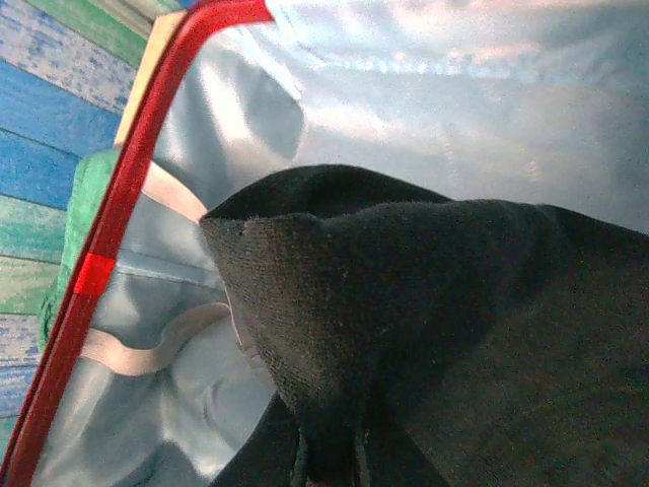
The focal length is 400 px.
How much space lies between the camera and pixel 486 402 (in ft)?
0.541

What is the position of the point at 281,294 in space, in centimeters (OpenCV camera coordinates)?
(-0.7, 0.9, 6.8)

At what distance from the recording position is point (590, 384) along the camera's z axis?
0.185 metres

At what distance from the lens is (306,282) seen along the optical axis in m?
0.067

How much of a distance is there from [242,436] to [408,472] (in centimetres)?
27.8

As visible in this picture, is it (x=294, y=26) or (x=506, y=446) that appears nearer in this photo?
(x=506, y=446)

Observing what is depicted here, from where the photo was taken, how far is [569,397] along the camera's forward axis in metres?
0.183

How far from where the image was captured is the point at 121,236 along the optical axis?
28.7cm

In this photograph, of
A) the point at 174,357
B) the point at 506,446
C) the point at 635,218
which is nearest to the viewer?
the point at 506,446

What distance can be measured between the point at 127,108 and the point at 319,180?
0.564 metres

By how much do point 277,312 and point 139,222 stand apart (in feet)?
0.835

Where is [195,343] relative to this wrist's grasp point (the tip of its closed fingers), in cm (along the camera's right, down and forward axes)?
(-10.9, 5.2, 23.4)

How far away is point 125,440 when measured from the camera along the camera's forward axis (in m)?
0.310

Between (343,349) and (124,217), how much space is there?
0.264m

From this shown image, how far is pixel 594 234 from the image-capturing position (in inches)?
7.66

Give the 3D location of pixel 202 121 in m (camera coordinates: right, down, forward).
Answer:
(-0.090, -0.088, 0.292)

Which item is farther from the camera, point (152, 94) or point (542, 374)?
point (152, 94)

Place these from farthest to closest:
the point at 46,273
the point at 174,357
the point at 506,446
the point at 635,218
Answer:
the point at 46,273 > the point at 174,357 > the point at 635,218 > the point at 506,446

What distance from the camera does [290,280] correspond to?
67 mm

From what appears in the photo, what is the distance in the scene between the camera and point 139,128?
279mm

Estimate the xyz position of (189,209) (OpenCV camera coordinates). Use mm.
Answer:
(-102, -24, 300)

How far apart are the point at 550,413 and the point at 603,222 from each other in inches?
3.81

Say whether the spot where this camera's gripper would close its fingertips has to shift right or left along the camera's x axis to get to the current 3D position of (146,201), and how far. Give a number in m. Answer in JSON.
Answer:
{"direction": "left", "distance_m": 0.130}

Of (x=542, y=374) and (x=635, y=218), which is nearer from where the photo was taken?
(x=542, y=374)

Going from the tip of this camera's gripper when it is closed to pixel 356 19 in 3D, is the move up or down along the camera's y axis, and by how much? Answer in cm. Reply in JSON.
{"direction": "up", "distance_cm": 14.5}

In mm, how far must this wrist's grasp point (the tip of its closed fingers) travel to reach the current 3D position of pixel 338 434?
34

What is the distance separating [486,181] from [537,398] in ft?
0.446
